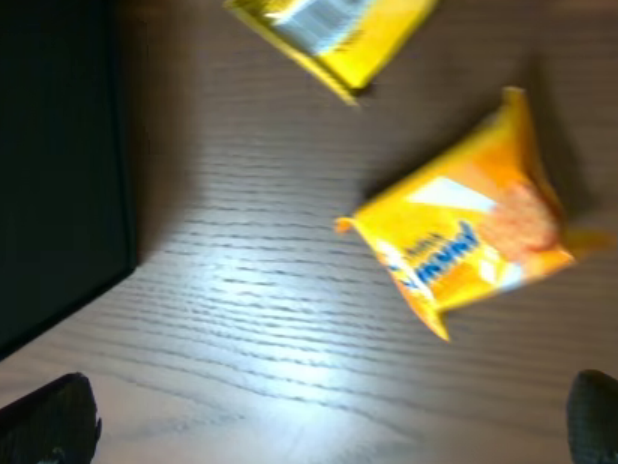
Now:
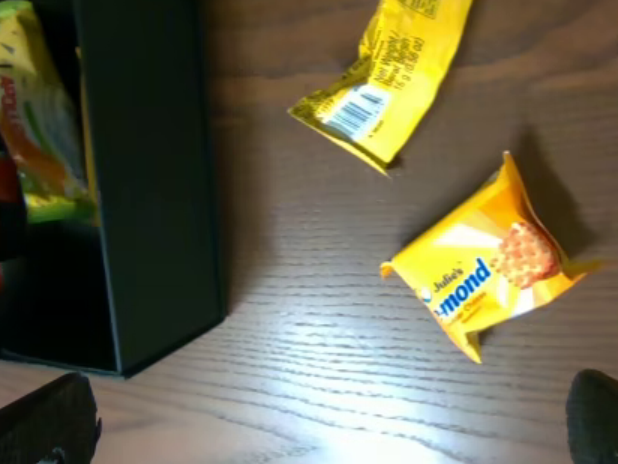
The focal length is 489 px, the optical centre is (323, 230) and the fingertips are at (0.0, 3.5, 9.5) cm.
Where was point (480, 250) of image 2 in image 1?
[466, 212]
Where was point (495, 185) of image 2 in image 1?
[494, 132]
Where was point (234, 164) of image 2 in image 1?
[149, 72]
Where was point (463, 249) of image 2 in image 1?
[445, 209]
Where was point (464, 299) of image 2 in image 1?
[440, 270]
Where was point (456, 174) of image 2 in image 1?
[441, 111]
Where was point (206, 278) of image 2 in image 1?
[108, 223]
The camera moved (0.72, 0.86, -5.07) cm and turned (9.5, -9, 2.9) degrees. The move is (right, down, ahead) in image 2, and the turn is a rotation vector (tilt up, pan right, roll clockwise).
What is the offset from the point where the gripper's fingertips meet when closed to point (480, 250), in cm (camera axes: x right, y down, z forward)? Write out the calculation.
Same point in image 1: (466, 212)
Lens distortion: small
With the camera's turn undone = (466, 212) rotated by (-9.5, 9, -2.9) degrees = (557, 285)
Parallax in x = 557 - 480 = 77 px
Pixels from centre = 557 - 323 = 234 px
Depth = (focal length · move right - pixels from centre · move ahead) / parallax = (489 · 0.72 - 234 · (-5.07)) / 77 = (352.08 - (-1186.38)) / 77 = 1538.46 / 77 = 20.0 cm
Right of the camera = (x - centre x) · depth / focal length = (480 - 323) · 20.0 / 489 = 6.4 cm
Down from the camera = (y - centre y) · depth / focal length = (250 - 230) · 20.0 / 489 = 0.8 cm
From the fingertips = (right, down, depth) - fingertips = (6.4, 0.8, 20.0) - (0.0, 3.5, 9.5) = (6.4, -2.7, 10.5) cm
Between the fingers? no
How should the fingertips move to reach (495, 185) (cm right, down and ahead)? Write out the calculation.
Same point in image 1: (494, 132)
Lens distortion: small
With the camera's turn undone = (494, 132) rotated by (-9.5, 9, -2.9) degrees = (578, 200)
Parallax in x = 578 - 495 = 83 px
Pixels from centre = 578 - 323 = 255 px
Depth = (focal length · move right - pixels from centre · move ahead) / parallax = (489 · 0.72 - 255 · (-5.07)) / 83 = (352.08 - (-1292.85)) / 83 = 1644.93 / 83 = 19.8 cm
Right of the camera = (x - centre x) · depth / focal length = (495 - 323) · 19.8 / 489 = 7.0 cm
Down from the camera = (y - centre y) · depth / focal length = (185 - 230) · 19.8 / 489 = -1.8 cm
From the fingertips = (right, down, depth) - fingertips = (7.0, -1.8, 19.8) - (0.0, 3.5, 9.5) = (7.0, -5.3, 10.3) cm
Between the fingers? no
